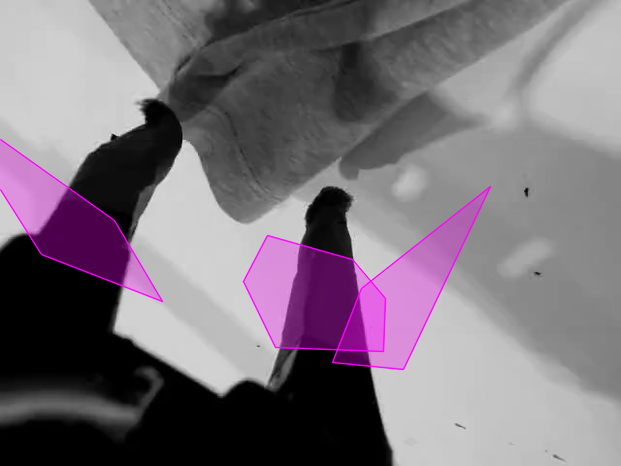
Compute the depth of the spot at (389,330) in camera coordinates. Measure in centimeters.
18.4
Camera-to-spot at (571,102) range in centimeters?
11.3
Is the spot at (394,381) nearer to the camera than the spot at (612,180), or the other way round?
spot at (612,180)
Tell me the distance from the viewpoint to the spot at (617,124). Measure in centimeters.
11.1
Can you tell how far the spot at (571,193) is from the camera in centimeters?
12.4
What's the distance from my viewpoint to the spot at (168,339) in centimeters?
27.0
